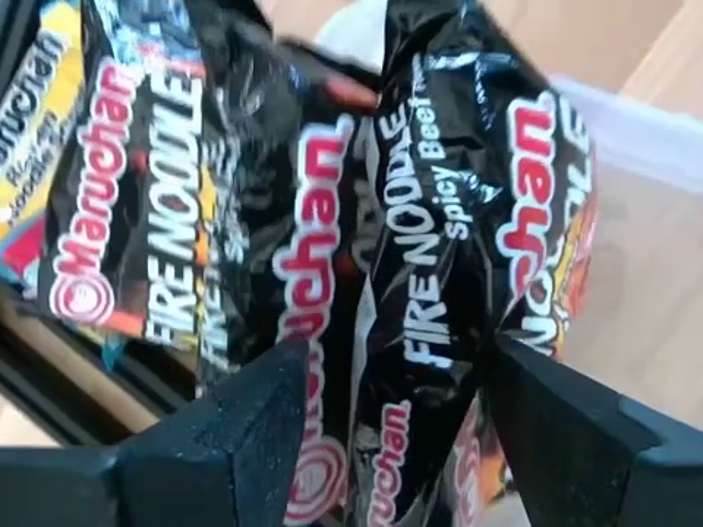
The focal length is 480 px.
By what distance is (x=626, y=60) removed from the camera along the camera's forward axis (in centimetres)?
16.9

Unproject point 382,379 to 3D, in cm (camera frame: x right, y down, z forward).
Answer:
(0.7, 2.4, 9.9)

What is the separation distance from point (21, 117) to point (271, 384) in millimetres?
212

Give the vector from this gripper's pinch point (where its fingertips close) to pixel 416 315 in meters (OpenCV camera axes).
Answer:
(0.003, -0.010, -0.014)

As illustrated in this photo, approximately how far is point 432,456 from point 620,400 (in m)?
0.041

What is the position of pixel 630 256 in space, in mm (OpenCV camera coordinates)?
(105, -2, 178)

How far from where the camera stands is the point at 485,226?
0.307ft

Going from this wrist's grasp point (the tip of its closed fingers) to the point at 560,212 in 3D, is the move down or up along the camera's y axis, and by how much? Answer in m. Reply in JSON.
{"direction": "up", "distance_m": 0.031}

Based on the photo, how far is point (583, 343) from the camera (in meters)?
0.186

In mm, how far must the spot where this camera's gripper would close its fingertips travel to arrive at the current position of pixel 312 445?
30

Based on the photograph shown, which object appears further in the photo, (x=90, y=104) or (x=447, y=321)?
(x=90, y=104)

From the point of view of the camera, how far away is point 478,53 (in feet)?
0.310

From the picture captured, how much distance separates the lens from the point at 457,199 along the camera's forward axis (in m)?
0.094

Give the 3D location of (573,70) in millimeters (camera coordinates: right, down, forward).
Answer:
(82, -71, 175)

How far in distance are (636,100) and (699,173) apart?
0.034 m

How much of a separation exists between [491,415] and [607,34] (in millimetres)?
148

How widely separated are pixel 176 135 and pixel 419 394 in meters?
0.118

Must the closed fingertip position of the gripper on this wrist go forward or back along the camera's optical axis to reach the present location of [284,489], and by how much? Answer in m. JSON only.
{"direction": "back", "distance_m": 0.026}

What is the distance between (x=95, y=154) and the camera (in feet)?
0.524

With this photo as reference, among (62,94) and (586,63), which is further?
(62,94)

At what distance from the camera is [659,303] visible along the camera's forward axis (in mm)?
177

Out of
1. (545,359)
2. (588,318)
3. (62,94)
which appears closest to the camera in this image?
(545,359)

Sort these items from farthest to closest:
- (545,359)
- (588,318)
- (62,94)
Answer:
1. (62,94)
2. (588,318)
3. (545,359)

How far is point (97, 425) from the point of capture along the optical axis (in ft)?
0.846

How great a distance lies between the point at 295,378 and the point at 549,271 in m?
0.057

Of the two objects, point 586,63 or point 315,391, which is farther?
point 586,63

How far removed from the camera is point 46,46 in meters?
0.209
